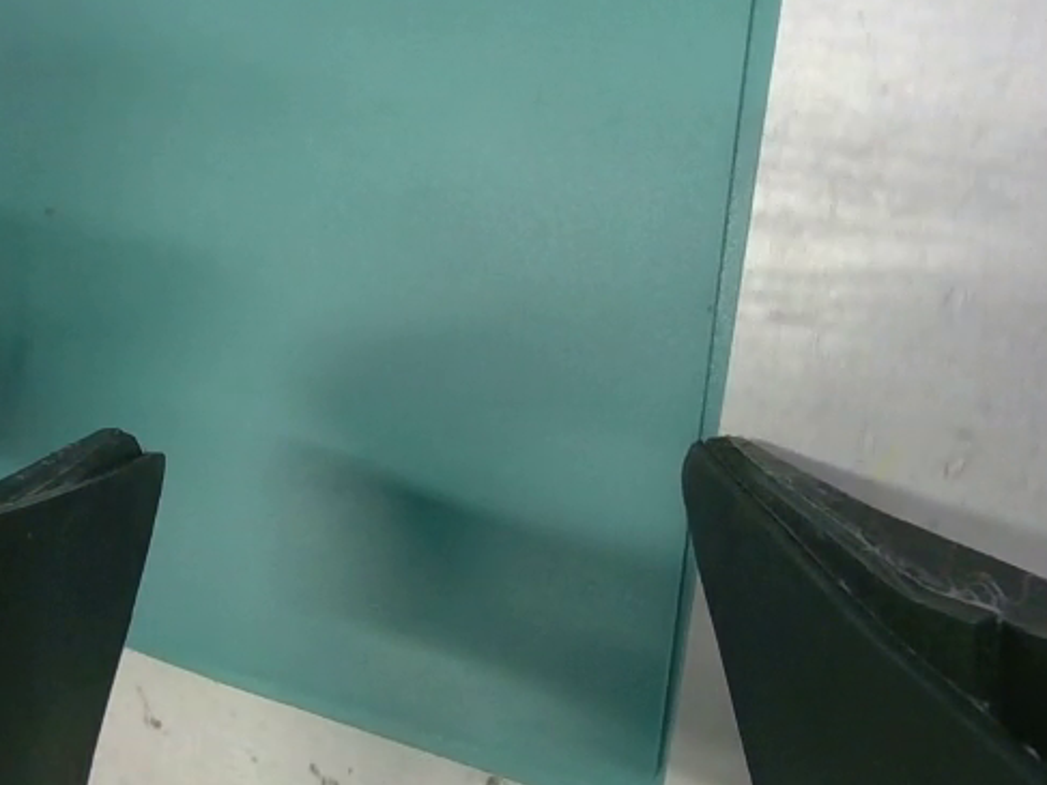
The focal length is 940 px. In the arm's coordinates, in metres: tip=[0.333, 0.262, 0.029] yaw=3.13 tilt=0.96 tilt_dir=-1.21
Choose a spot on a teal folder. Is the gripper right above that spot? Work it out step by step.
Teal folder: pixel (274, 106)
Going straight down, the gripper lands at: (477, 441)
Offset right in the image ≈ -0.044 m
Offset up in the image ≈ 0.065 m
Image right, in the arm's axes = (cos(yaw), sin(yaw)) = (cos(3.13), sin(3.13)) = (-1.000, 0.012)
Image up, in the arm's axes = (-sin(yaw), cos(yaw)) = (-0.012, -1.000)
Move = offset right × image right + offset up × image up = -0.044 × (-1.000, 0.012) + 0.065 × (-0.012, -1.000) = (0.043, -0.066) m
New position = tip + move = (0.333, 0.262) + (0.043, -0.066) = (0.376, 0.196) m
Length of the move = √(0.043² + (-0.066)²) = 0.079 m
Lined up (within 0.02 m)? 0.079 ≥ 0.02, so no
